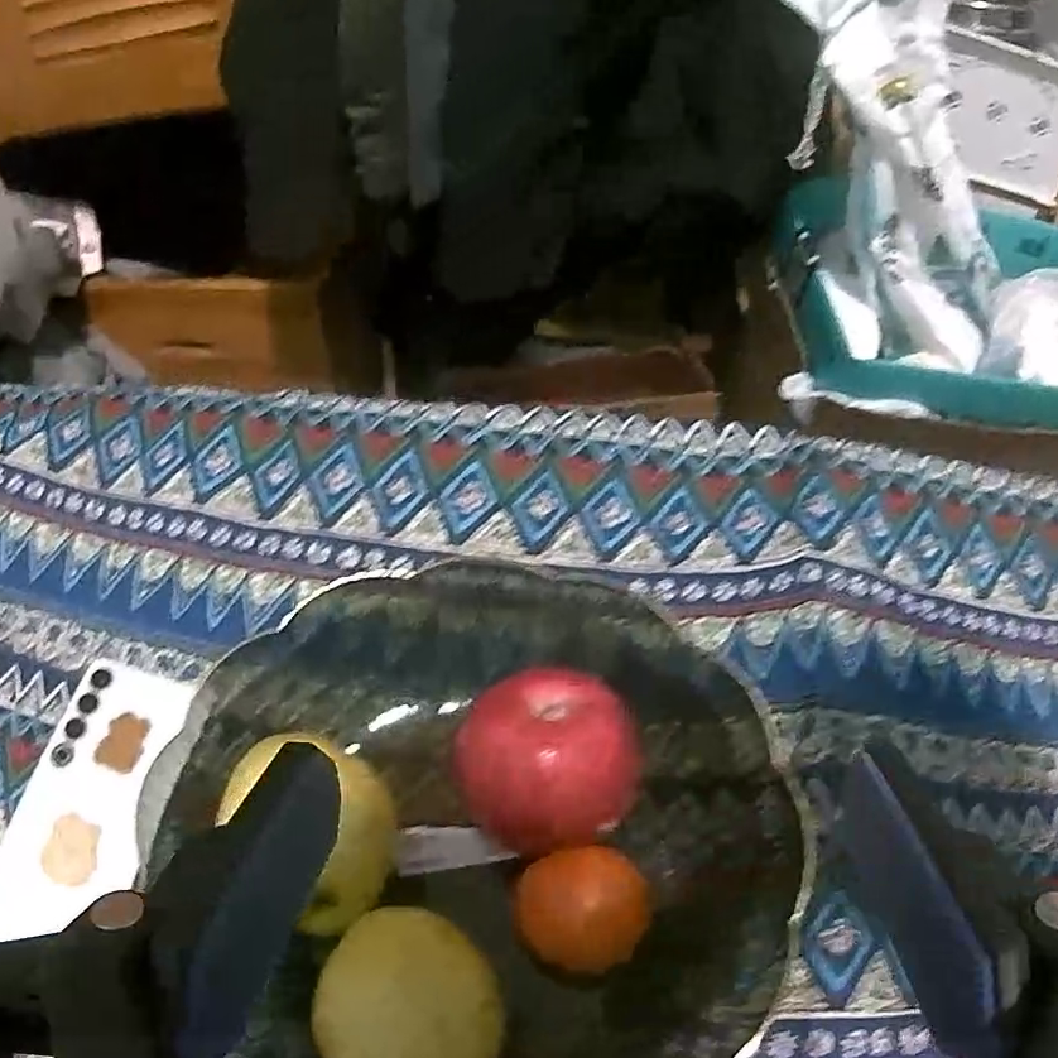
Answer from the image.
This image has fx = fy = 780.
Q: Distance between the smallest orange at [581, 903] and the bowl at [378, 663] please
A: Around 5.7 inches, point to point.
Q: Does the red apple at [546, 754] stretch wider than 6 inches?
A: No.
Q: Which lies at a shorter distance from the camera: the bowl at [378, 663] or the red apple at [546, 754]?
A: The red apple is nearer the lens.
